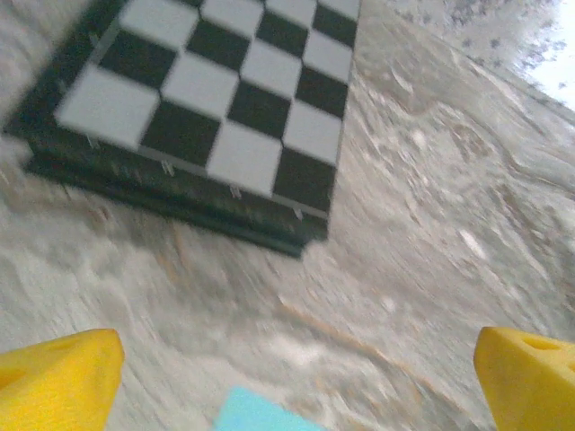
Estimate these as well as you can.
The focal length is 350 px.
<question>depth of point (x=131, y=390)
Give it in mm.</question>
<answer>About 187 millimeters.</answer>
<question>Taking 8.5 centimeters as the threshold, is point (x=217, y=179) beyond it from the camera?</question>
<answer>yes</answer>
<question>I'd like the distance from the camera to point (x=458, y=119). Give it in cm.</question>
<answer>That's 38.1 centimeters.</answer>
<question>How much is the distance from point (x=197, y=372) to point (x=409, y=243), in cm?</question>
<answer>18.9 centimeters</answer>
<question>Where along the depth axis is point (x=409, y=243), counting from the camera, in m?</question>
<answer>Around 0.292 meters.</answer>
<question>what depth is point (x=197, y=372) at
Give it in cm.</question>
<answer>About 20.1 centimeters.</answer>
